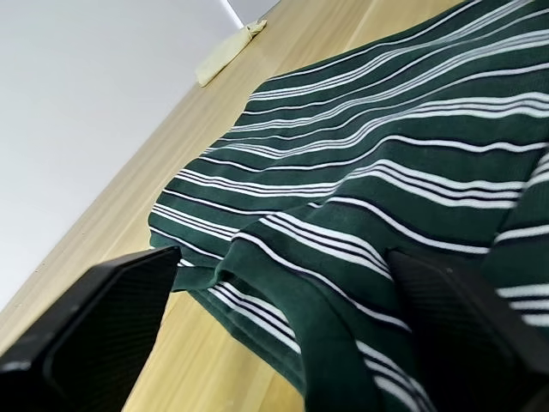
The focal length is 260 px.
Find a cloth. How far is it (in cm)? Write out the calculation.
Location: (229, 49)
Opposite edges: (197, 79), (257, 22)
Size in pixels = √((257 − 197)² + (79 − 22)²) = 83 px
Actual size ≈ 18.4 cm
Depth = focal length × actual size ÷ size in pixels = 260 × 18.4 ÷ 83 = 57.6 cm
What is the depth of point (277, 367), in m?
0.100
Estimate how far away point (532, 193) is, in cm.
8.1
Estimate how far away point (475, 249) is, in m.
0.081
